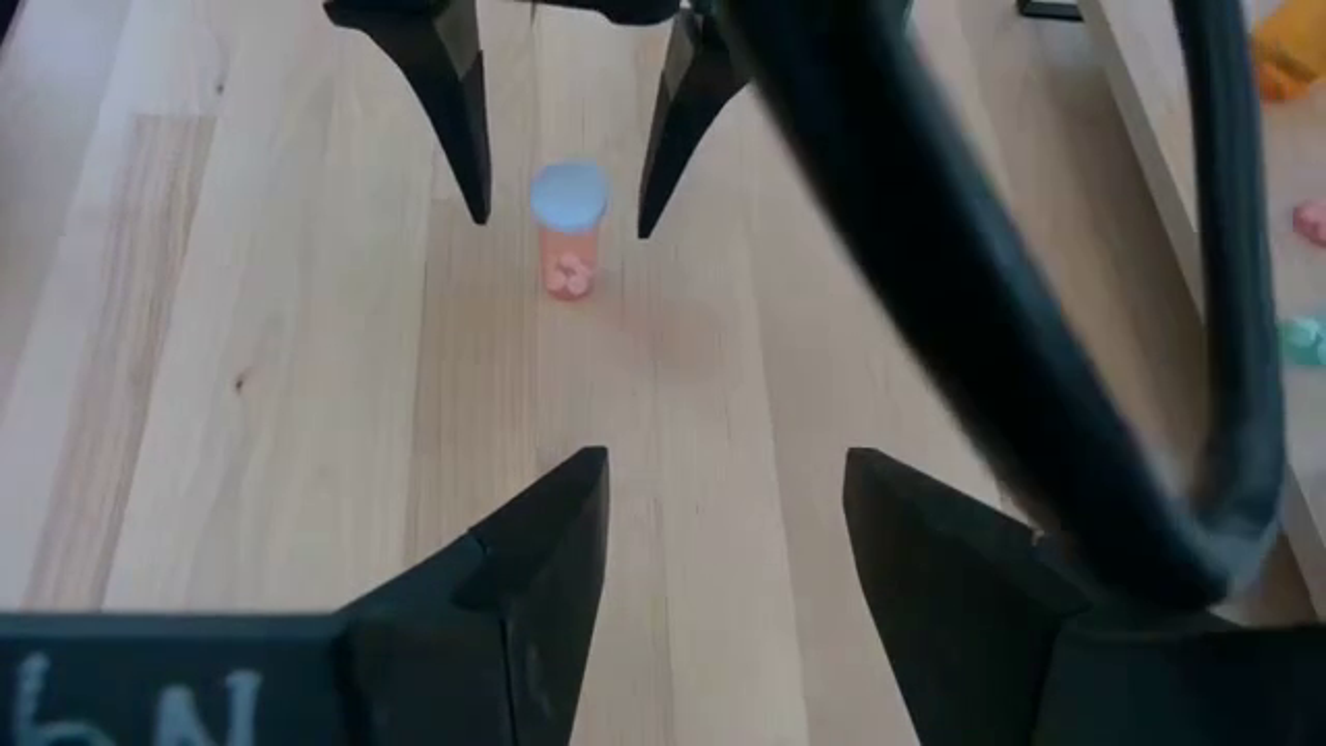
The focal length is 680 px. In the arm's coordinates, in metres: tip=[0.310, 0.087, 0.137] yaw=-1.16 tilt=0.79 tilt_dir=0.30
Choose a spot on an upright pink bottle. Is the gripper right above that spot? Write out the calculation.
Upright pink bottle: at (568, 228)
Spot straight below the gripper: (645, 595)
Offset right in the image ~ -0.032 m
Offset up in the image ~ 0.111 m
Image right, in the arm's axes = (cos(yaw), sin(yaw)) = (cos(-1.16), sin(-1.16)) = (0.399, -0.917)
Image up, in the arm's axes = (-sin(yaw), cos(yaw)) = (0.917, 0.399)
Move = offset right * image right + offset up * image up = -0.032 * (0.399, -0.917) + 0.111 * (0.917, 0.399) = (0.089, 0.074) m
Target = tip + move = (0.310, 0.087) + (0.089, 0.074) = (0.399, 0.161) m
Length of the move = sqrt(0.089**2 + 0.074**2) = 0.116 m
Lined up (within 0.02 m)? 0.116 >= 0.02, so no
